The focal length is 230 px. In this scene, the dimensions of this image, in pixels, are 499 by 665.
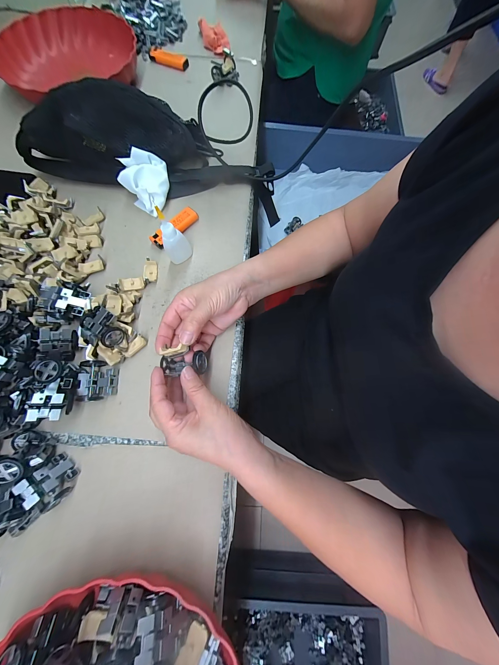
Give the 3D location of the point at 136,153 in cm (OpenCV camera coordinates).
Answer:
(-16.8, -26.8, 35.0)

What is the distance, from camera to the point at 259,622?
0.695 meters

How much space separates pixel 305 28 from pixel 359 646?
1.766 m

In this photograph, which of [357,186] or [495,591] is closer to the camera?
[495,591]

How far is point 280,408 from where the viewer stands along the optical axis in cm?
42.9

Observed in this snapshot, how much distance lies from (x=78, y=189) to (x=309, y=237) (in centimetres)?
39.2

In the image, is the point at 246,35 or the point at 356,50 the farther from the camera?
the point at 356,50

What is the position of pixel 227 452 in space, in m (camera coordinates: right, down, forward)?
(-0.020, 0.113, 0.224)

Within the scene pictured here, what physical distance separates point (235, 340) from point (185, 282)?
11.4cm

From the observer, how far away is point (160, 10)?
0.514m

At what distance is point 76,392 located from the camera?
0.301m

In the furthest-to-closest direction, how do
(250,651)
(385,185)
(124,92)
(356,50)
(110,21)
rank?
(250,651) → (356,50) → (110,21) → (124,92) → (385,185)

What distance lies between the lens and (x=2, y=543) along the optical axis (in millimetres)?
268

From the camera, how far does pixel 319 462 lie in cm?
41.0

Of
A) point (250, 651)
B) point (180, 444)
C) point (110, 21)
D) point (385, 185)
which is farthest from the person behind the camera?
point (250, 651)

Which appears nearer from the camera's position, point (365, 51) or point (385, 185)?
point (385, 185)

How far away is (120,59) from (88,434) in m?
0.715

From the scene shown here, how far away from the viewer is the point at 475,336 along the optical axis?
0.143 metres

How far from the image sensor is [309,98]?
695mm

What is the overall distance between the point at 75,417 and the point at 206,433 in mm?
185

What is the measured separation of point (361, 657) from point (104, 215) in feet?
4.399

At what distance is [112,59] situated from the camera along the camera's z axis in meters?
0.489

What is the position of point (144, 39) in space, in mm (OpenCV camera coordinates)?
(-225, -631, 495)
